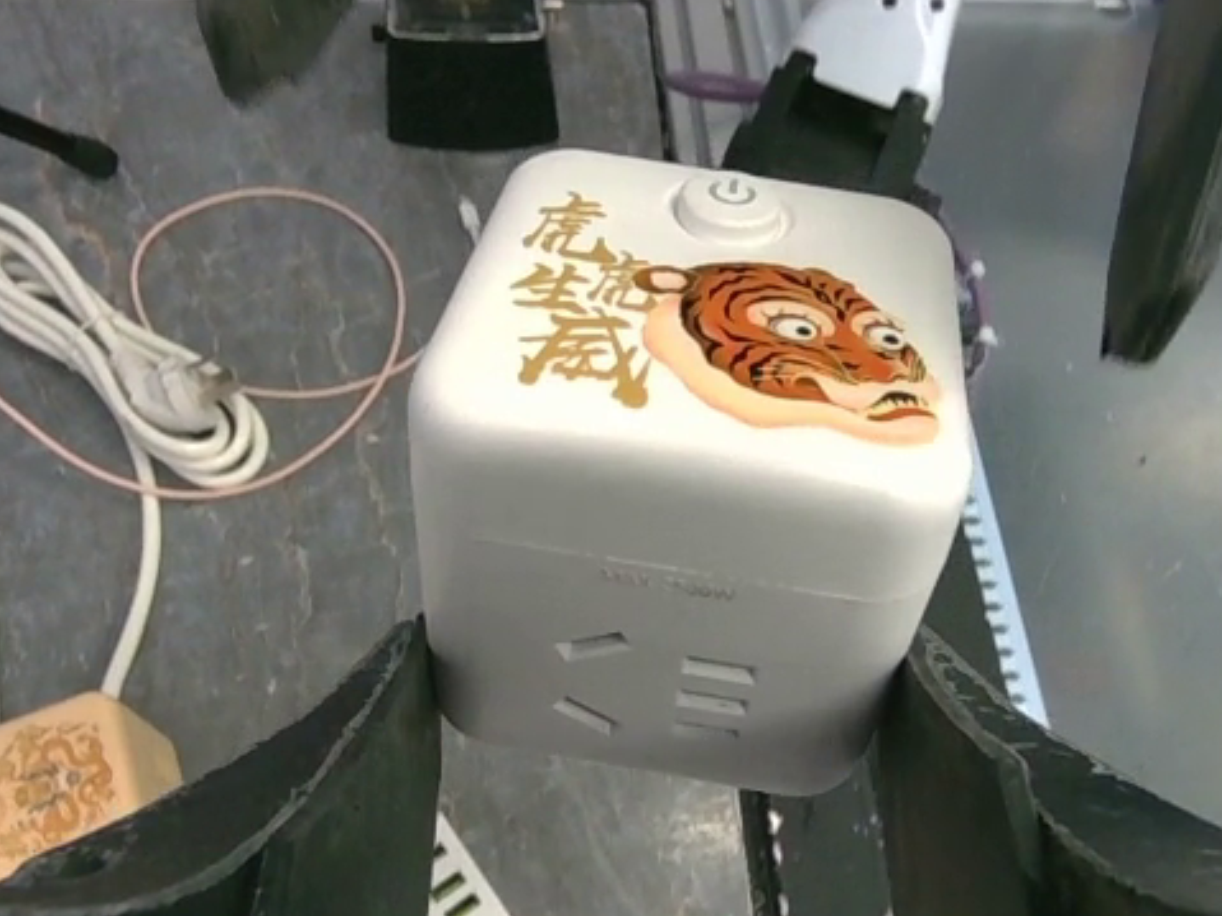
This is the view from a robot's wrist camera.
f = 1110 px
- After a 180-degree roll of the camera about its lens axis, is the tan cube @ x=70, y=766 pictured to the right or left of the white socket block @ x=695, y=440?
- Right.
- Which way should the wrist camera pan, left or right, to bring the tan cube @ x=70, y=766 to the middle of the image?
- Left.
